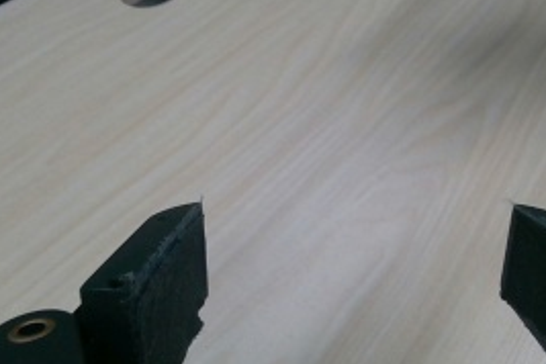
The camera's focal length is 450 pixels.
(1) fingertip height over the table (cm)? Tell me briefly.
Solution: The tips are 10.2 centimetres up.
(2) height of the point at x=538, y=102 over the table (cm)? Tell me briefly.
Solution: Its height is 0.0 centimetres.
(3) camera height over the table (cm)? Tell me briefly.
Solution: It's 20.0 centimetres up.
